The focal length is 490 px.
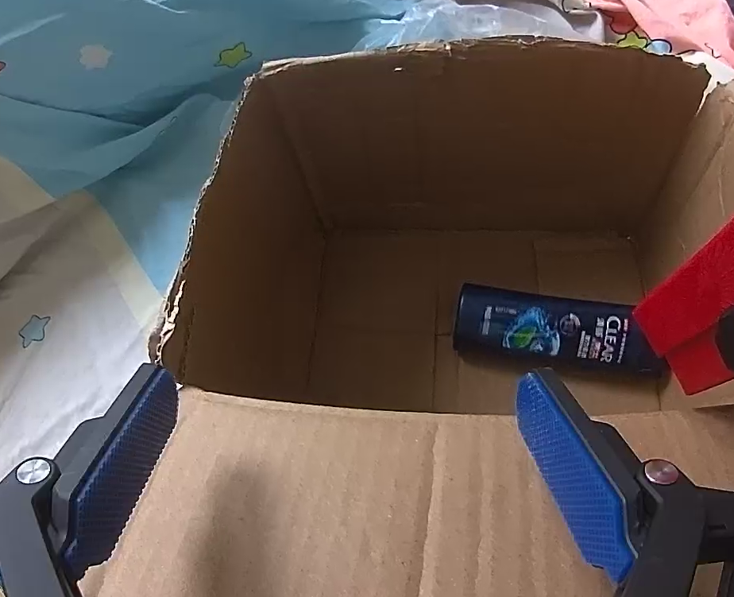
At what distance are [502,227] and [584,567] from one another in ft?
0.880

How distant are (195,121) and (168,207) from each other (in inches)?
3.53

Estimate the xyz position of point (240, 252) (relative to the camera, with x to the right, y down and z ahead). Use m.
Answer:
(-0.057, -0.020, 0.214)

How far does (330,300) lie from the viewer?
32.6 cm

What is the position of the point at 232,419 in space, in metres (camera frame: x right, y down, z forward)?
(-0.040, 0.037, 0.143)

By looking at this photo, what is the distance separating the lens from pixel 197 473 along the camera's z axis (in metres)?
0.126

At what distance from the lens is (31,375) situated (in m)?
0.330

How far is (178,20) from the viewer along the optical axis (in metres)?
0.336

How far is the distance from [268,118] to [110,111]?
8.33 inches

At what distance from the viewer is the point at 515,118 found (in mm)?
241

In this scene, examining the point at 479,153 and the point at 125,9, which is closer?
the point at 479,153

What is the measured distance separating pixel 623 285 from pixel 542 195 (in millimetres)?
87

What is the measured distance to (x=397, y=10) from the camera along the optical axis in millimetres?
413

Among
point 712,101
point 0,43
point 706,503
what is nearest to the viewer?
point 706,503

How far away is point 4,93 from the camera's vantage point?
10.95 inches

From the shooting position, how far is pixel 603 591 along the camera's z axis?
0.088 m

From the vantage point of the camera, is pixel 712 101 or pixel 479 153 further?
pixel 479 153

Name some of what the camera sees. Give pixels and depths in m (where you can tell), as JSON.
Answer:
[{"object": "rumpled duvet", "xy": [63, 29], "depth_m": 0.286}, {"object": "dark blue CLEAR shampoo bottle", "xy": [555, 327]}]
